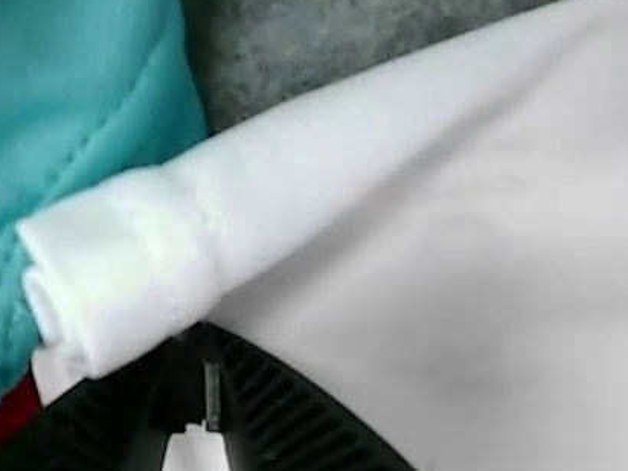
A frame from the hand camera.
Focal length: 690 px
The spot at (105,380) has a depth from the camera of 4.1 in.
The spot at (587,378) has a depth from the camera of 5.2 in.
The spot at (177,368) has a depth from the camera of 4.5 in.
